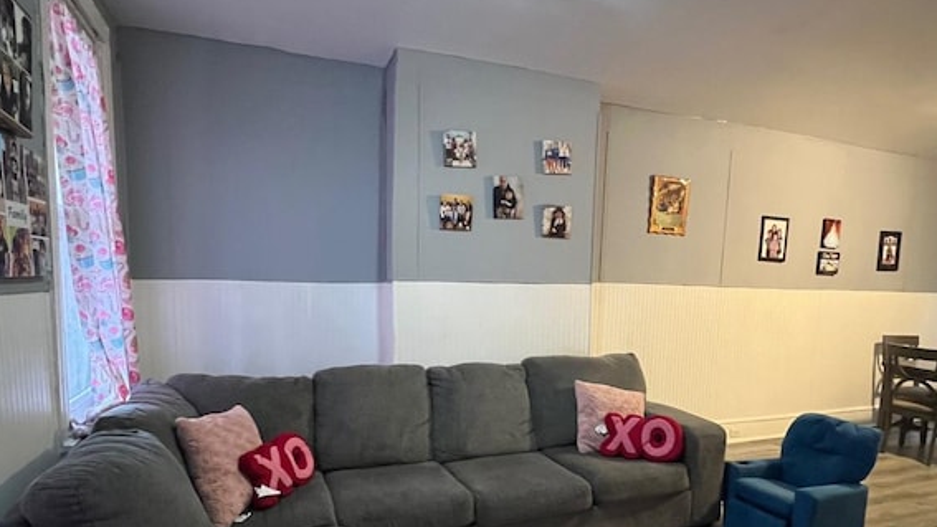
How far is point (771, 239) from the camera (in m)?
4.629
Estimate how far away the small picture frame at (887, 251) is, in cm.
515.6
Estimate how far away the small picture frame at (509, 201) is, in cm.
337.3
